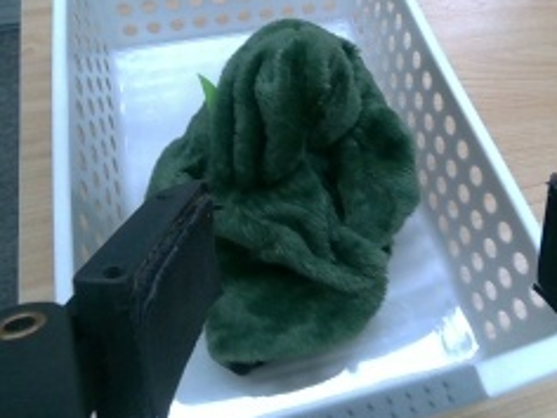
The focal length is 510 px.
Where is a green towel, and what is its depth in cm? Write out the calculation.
Location: (296, 142)
Edge pixels: (238, 53), (346, 338)
Apparent span = sqrt((346 - 238)^2 + (338 - 53)^2) = 305 px
Real span ≈ 12.2 cm
Distance = focal length * real span / apparent span = 510 * 12.2 / 305 = 20.4 cm
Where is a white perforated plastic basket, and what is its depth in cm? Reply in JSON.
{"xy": [463, 338], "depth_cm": 24.6}
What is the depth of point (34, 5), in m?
0.341
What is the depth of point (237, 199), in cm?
19.4
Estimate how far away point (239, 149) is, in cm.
19.5
